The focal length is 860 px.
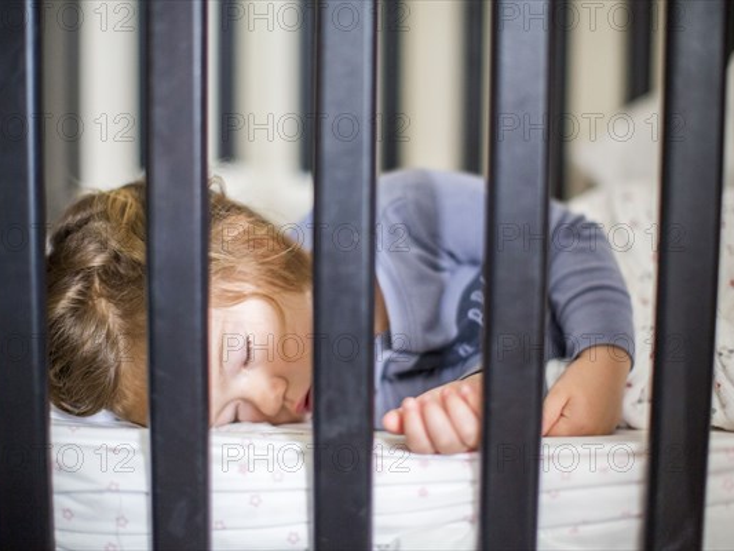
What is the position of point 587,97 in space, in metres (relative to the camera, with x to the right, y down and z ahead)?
(0.47, -0.38, 1.85)

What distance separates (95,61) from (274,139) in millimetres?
419

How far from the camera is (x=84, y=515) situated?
0.70 metres

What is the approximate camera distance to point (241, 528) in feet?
2.25

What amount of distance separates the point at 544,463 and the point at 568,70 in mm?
1223

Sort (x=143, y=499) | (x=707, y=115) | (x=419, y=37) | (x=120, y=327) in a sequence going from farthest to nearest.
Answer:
(x=419, y=37) → (x=120, y=327) → (x=143, y=499) → (x=707, y=115)

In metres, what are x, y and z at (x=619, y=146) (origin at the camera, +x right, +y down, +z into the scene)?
(0.43, -0.22, 1.47)

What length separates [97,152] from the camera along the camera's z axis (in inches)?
73.9

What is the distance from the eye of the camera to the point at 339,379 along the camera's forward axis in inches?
23.2

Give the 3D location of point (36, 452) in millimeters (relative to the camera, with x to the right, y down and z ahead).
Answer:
(-247, 132, 637)

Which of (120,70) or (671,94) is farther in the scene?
(120,70)

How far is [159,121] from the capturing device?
23.0 inches

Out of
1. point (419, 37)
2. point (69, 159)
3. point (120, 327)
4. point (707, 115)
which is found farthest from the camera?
point (419, 37)

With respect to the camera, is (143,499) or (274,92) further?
(274,92)

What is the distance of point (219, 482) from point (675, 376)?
1.16 feet

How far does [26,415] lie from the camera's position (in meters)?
0.63

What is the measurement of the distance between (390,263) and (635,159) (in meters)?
0.61

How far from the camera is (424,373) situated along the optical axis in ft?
3.50

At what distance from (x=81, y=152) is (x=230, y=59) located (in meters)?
0.36

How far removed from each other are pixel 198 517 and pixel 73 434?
0.53 ft

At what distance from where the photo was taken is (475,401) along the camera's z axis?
70 cm

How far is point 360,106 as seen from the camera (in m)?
0.56

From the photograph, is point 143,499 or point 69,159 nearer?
point 143,499
